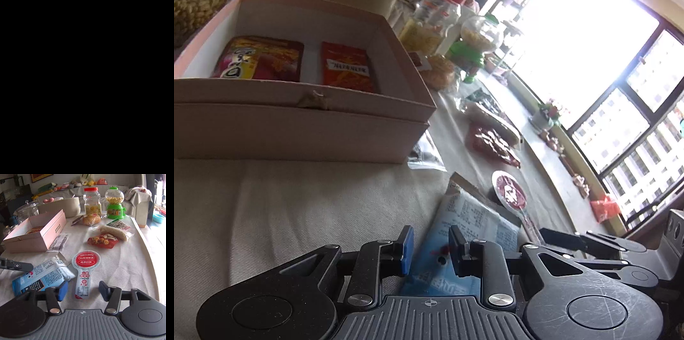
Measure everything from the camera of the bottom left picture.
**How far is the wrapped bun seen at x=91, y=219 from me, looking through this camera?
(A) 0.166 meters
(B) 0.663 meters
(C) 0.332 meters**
C

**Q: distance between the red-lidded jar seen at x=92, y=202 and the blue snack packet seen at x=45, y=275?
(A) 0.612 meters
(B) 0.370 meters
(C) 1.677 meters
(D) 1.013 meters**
B

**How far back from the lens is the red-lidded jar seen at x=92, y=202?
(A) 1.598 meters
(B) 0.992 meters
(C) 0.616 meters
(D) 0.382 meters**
D

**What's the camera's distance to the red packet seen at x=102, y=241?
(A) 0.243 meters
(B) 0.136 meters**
A

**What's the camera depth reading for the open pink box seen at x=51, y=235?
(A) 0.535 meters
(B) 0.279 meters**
B

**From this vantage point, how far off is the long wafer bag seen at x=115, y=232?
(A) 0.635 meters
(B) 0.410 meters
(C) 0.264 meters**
C

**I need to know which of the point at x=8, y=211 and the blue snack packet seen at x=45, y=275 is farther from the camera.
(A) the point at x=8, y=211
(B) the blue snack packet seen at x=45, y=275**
A

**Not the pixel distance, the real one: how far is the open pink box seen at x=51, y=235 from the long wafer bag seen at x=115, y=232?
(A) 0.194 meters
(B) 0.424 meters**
A

